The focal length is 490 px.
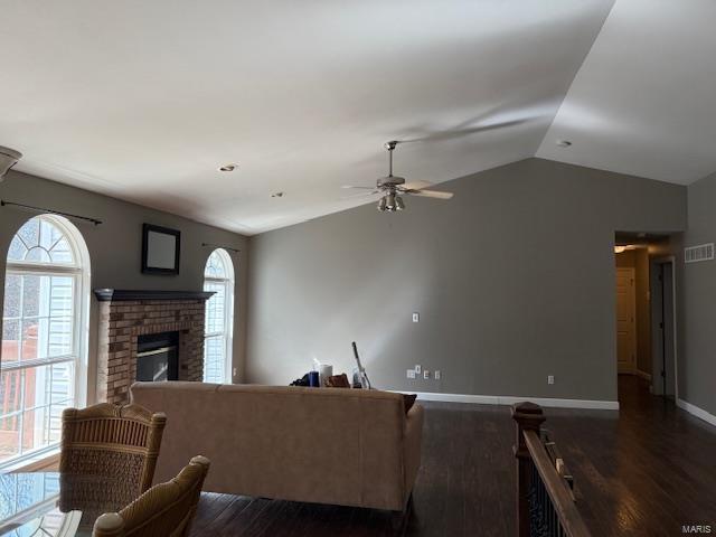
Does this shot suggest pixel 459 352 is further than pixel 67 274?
Yes

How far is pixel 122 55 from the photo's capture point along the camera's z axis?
2.54 metres

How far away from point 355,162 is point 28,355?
353cm

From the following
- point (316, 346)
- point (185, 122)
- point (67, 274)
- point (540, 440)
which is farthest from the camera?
point (316, 346)

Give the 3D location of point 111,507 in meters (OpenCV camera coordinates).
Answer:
(-0.88, 0.85, 1.75)

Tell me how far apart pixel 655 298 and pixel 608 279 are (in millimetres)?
1531

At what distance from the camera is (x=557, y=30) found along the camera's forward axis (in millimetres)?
3348

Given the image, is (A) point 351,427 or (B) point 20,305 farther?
(B) point 20,305

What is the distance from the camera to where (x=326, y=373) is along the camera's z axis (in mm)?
4859

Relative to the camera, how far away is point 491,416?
6109 mm

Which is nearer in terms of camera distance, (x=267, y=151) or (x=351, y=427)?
(x=351, y=427)

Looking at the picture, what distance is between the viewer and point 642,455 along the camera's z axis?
4.63m

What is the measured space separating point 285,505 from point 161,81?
9.66ft

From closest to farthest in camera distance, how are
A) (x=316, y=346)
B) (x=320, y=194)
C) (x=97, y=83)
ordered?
1. (x=97, y=83)
2. (x=320, y=194)
3. (x=316, y=346)

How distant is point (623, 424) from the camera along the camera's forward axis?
5.78 meters

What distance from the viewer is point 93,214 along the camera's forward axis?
4566 mm

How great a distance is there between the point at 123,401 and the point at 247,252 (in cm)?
366

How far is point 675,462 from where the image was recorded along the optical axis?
14.6 ft

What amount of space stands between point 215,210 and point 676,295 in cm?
631

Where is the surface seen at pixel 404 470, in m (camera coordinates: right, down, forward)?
(0.30, 1.29, 3.12)

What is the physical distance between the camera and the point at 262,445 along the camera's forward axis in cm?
325

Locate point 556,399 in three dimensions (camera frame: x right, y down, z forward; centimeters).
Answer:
(271, 179, 669)

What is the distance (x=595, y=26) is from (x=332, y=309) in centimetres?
519
